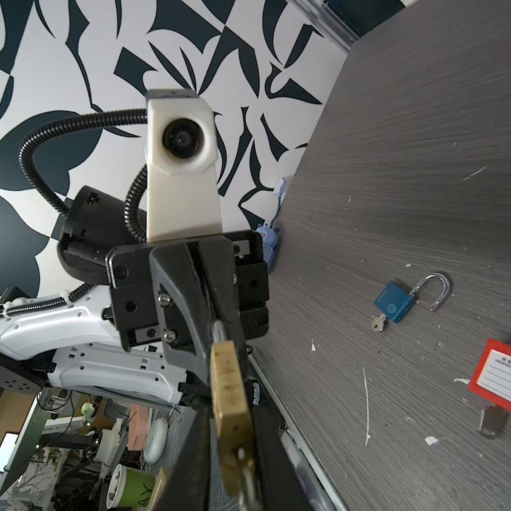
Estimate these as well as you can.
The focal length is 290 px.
1. If I drag the silver key at (x=245, y=480) straight toward the blue padlock at (x=397, y=303), which way does it move in the image, right or left?
right
2. Dragging the blue padlock at (x=397, y=303) to the right in the image: toward the centre or away from the centre?
away from the centre
